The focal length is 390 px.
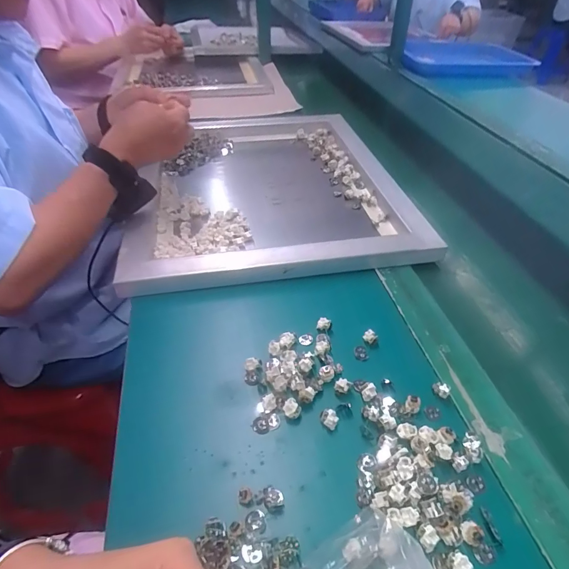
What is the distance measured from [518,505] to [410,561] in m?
0.105

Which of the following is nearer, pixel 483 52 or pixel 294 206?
pixel 294 206

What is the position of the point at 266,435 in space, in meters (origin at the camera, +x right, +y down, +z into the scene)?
(-0.016, 0.133, 0.341)

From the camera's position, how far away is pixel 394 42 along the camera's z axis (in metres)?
1.376

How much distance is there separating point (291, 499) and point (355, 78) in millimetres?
1442

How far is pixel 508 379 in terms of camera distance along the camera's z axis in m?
0.397

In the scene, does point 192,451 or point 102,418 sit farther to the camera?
point 102,418

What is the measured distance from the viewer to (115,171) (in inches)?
19.73

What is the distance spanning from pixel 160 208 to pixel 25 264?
22.1 centimetres

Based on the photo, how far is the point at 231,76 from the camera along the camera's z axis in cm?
132.4

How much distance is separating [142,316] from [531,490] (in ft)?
1.382

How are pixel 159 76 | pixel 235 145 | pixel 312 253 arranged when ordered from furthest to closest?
pixel 159 76 > pixel 235 145 > pixel 312 253

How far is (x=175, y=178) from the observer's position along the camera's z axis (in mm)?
714

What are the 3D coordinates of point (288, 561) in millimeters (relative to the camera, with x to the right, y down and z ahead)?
(3, 191, 261)

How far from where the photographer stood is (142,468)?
32.6cm

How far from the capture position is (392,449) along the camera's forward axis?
1.048ft

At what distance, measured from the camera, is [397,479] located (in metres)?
0.294

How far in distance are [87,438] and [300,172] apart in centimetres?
63.1

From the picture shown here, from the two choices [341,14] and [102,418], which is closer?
[102,418]

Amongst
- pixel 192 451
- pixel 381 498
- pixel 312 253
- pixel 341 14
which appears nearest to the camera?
pixel 381 498

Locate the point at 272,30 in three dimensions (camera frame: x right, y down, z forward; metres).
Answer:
(-0.044, -0.975, 1.587)

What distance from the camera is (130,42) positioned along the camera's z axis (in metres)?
1.306

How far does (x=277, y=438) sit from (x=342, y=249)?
0.262 meters
